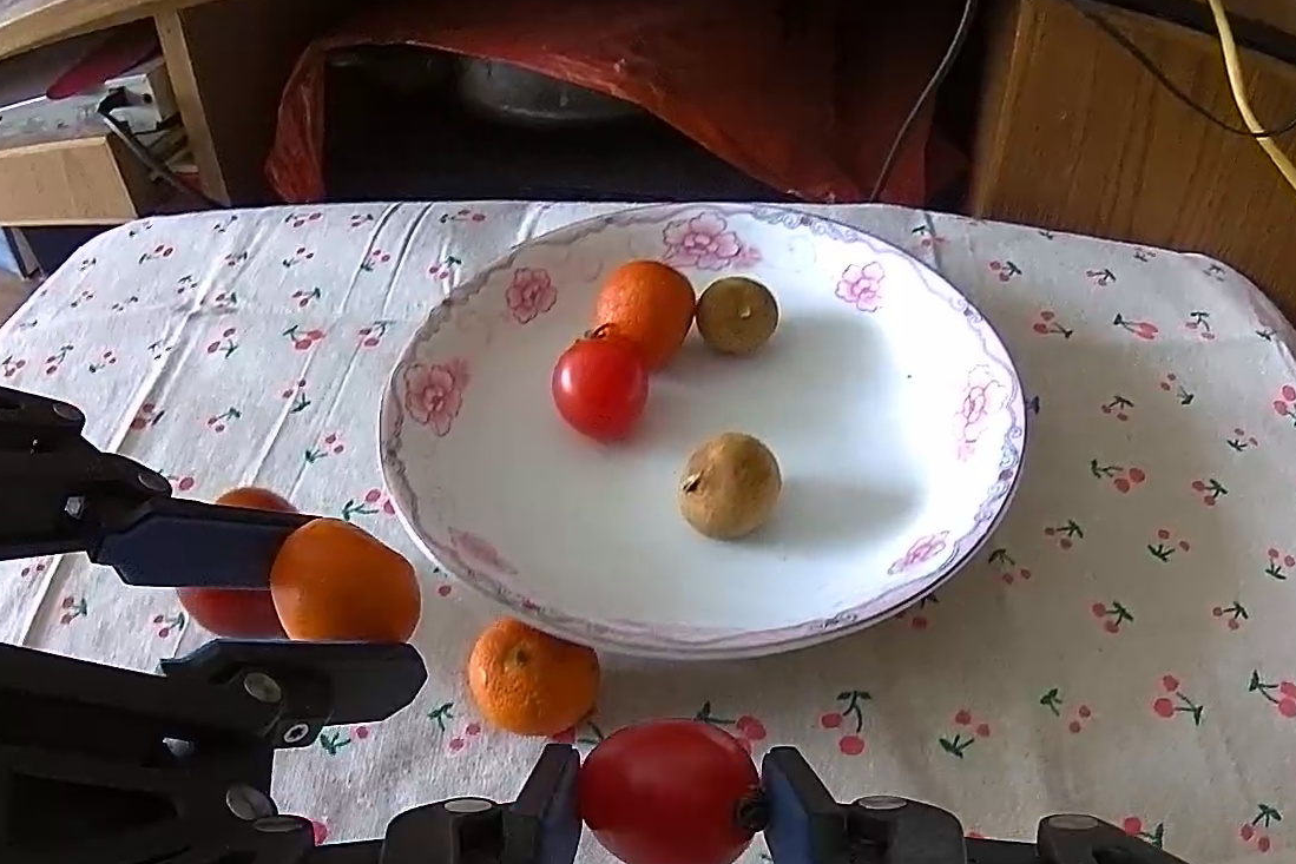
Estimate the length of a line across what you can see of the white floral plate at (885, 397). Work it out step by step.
Actual size ≈ 17.7 cm
Edges: (380, 432), (1024, 432)
Apparent size = 1024 − 380 = 644 px
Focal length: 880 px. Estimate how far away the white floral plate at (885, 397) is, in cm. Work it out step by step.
Distance from the camera = focal length × actual size ÷ apparent size = 880 × 17.7 ÷ 644 = 24.2 cm
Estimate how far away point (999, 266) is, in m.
0.309
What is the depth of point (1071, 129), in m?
0.298
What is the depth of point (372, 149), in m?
0.428
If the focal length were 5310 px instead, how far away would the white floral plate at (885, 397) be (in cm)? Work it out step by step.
Distance from the camera = focal length × actual size ÷ apparent size = 5310 × 17.7 ÷ 644 = 145.9 cm
